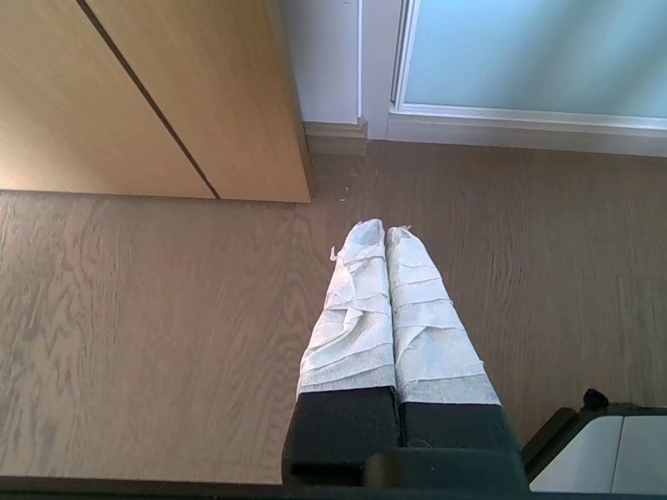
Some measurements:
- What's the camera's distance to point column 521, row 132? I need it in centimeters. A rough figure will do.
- 80 cm
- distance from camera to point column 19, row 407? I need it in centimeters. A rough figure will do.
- 72 cm
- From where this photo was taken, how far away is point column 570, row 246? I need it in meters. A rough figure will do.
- 0.78 m
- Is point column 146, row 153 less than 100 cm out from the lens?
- yes
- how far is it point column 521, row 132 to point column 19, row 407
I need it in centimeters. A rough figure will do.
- 96 cm
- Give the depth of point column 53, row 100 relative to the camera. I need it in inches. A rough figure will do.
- 21 in
